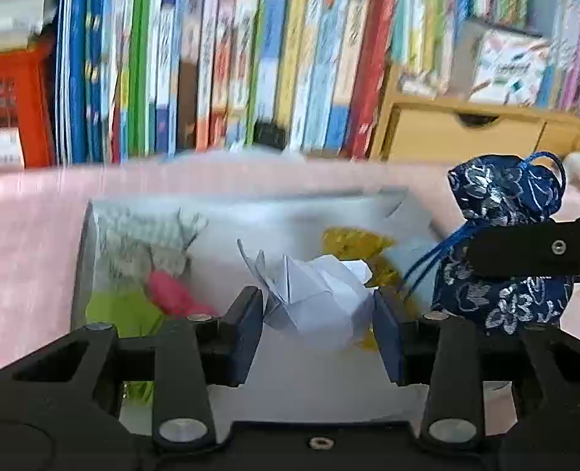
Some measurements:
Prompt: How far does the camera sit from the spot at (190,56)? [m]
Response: 0.453

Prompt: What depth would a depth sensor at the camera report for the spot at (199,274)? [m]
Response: 0.310

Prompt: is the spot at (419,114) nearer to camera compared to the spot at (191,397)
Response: no

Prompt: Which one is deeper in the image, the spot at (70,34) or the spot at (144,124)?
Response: spot at (144,124)

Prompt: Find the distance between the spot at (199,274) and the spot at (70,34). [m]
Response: 0.274

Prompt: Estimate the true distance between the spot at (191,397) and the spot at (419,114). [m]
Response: 0.501

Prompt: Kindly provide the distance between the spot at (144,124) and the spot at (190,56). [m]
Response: 0.091

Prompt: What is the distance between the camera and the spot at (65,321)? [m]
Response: 0.302

